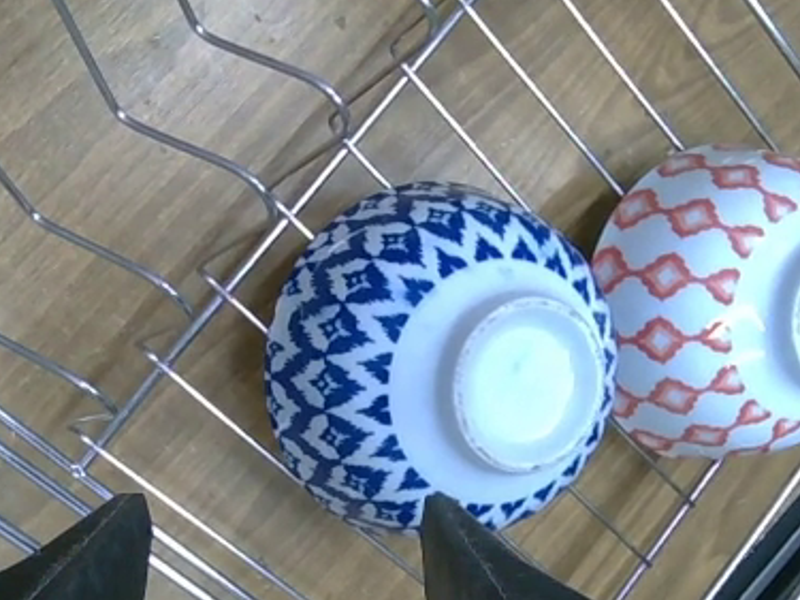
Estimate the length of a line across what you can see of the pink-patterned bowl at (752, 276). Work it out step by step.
True span ~ 10.2 cm
Opposite edges: (732, 149), (776, 449)
Apparent span = sqrt((776 - 732)**2 + (449 - 149)**2) = 303 px
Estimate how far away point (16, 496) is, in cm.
26.9
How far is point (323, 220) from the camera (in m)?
0.287
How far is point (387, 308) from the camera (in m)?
0.225
